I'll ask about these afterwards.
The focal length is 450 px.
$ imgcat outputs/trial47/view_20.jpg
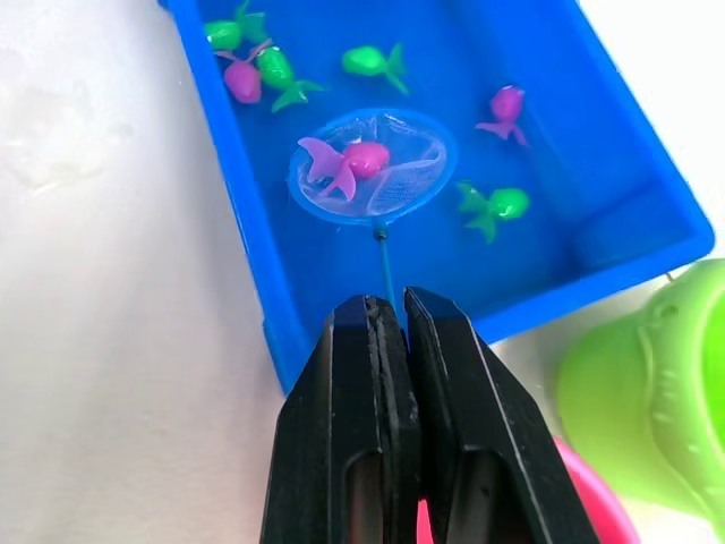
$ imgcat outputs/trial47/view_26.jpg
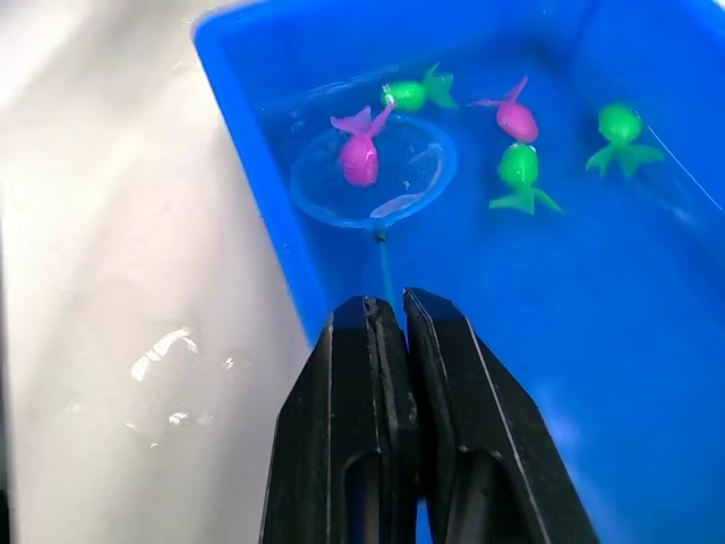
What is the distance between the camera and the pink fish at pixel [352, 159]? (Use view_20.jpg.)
Relative to the camera, the pink fish at pixel [352, 159] sits at a depth of 19 cm.
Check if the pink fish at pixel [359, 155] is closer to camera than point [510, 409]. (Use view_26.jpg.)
No.
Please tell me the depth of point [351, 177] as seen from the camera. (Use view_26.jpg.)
The image puts point [351, 177] at a depth of 20 cm.
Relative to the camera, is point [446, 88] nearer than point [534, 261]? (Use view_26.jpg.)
No.
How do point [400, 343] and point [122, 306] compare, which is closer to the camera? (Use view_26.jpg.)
Comparing how far point [400, 343] and point [122, 306] are from the camera, the nearer is point [400, 343].
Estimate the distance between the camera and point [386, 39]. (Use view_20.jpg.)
From where the picture was taken, point [386, 39] is about 26 cm away.
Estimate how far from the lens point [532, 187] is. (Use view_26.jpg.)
The depth of point [532, 187] is 20 cm.
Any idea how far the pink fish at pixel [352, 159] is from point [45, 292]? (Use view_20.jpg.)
Measured point to point, the pink fish at pixel [352, 159] and point [45, 292] are 15 cm apart.
